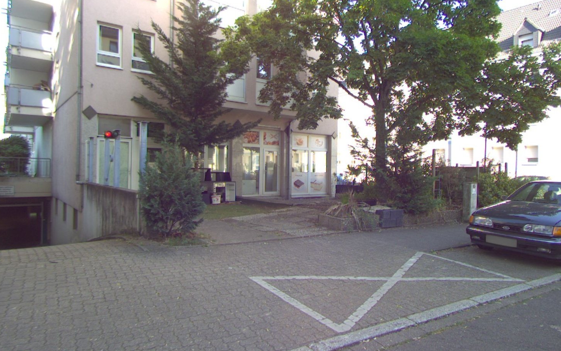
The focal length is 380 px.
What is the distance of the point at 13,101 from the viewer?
18.0 meters

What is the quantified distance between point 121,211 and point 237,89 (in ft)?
26.3

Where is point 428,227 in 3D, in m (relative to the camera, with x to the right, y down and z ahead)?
(3.66, 1.24, 9.47)

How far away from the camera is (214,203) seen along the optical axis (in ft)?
47.5

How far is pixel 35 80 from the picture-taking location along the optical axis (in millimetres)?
21033

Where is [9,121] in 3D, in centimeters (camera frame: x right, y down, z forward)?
(-1580, -300, 2212)

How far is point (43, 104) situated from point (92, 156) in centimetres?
908

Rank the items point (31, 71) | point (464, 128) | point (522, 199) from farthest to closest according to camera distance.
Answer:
point (31, 71)
point (464, 128)
point (522, 199)

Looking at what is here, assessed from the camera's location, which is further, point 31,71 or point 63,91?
point 31,71

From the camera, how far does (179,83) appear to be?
14.0m

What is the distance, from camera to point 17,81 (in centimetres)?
2056

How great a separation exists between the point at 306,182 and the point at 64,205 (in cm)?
1101

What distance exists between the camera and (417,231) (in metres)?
8.99

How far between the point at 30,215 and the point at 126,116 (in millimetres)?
23572

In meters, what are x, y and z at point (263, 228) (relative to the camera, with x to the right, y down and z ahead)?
(-0.39, 1.15, 8.70)

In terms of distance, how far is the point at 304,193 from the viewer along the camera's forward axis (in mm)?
18983

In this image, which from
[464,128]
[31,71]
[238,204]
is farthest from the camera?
[31,71]

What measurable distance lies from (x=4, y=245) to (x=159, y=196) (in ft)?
64.9

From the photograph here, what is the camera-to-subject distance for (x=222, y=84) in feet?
42.5

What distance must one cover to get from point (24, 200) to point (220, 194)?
1325 centimetres

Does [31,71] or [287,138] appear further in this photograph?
[31,71]

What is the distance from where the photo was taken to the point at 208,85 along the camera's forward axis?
11984 mm

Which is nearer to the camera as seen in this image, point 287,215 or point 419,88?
point 287,215
